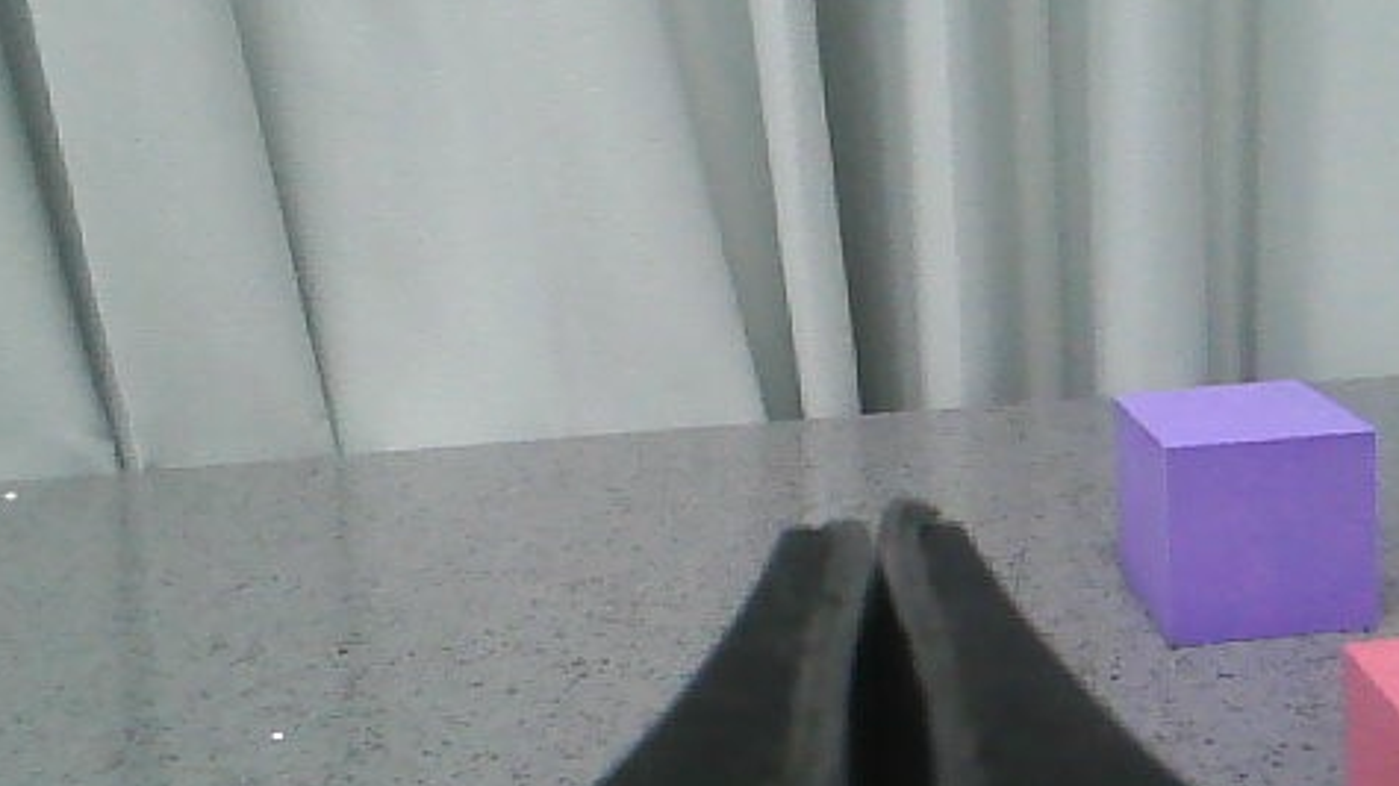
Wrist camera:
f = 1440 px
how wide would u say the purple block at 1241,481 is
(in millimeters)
~76mm
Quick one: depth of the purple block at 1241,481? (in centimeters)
~40.7cm
